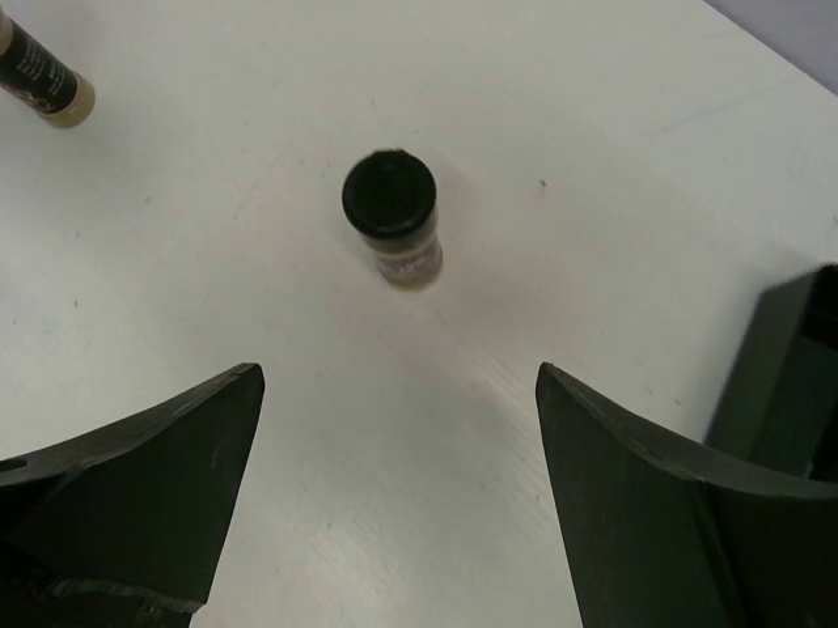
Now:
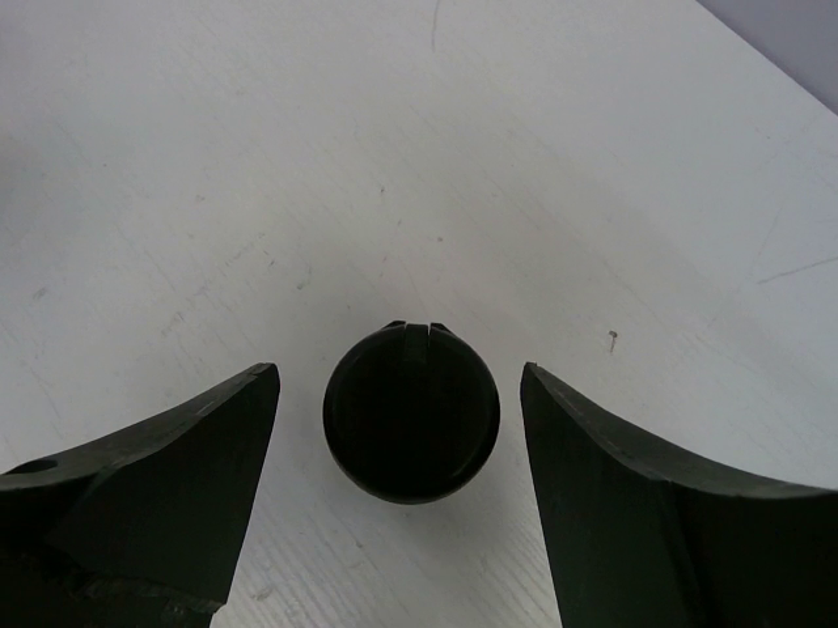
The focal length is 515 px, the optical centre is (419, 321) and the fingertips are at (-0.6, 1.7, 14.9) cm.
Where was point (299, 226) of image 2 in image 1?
[317, 135]
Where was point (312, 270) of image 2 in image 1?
[329, 163]
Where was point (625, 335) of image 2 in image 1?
[552, 184]
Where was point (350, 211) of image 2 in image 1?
[351, 119]
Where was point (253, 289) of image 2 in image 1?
[290, 180]
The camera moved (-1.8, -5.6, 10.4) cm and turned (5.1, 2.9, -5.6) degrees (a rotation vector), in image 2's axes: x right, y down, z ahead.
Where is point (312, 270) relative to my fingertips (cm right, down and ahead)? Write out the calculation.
Match in image 1: (329, 163)
Lens distortion: small
With the camera's turn undone = (329, 163) rotated by (-5.1, -2.9, 5.6) degrees = (318, 202)
Parallax in y = 202 - 270 = -68 px
Pixels from centre = 202 - 321 = -119 px
Depth = (focal length × move down - pixels from centre × move ahead) / parallax = (515 × (-5.6) - (-119) × 10.4) / (-68) = (-2884 - (-1237.6)) / (-68) = -1646.4 / (-68) = 24.2 cm
Right of the camera = (x - centre x) × depth / focal length = (312 - 419) × 24.2 / 515 = -5.0 cm
Down from the camera = (y - centre y) × depth / focal length = (270 - 321) × 24.2 / 515 = -2.4 cm
Offset = (right, down, depth) - fingertips = (-5.0, -2.4, 24.2) - (-0.6, 1.7, 14.9) = (-4.4, -4.1, 9.3) cm
If I closed now, would that point be between the fingertips? no
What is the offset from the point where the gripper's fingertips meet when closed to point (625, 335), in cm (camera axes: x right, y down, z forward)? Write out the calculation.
Match in image 1: (552, 184)
Lens distortion: small
With the camera's turn undone = (552, 184) rotated by (-5.1, -2.9, 5.6) degrees = (533, 245)
Parallax in x = 533 - 625 = -92 px
Pixels from centre = 533 - 419 = 114 px
Depth = (focal length × move right - pixels from centre × move ahead) / parallax = (515 × (-1.8) - 114 × 10.4) / (-92) = (-927 - 1185.6) / (-92) = -2112.6 / (-92) = 23.0 cm
Right of the camera = (x - centre x) × depth / focal length = (625 - 419) × 23.0 / 515 = 9.2 cm
Down from the camera = (y - centre y) × depth / focal length = (335 - 321) × 23.0 / 515 = 0.6 cm
Offset = (right, down, depth) - fingertips = (9.2, 0.6, 23.0) - (-0.6, 1.7, 14.9) = (9.8, -1.1, 8.1) cm
If I closed now, would that point be between the fingertips? no
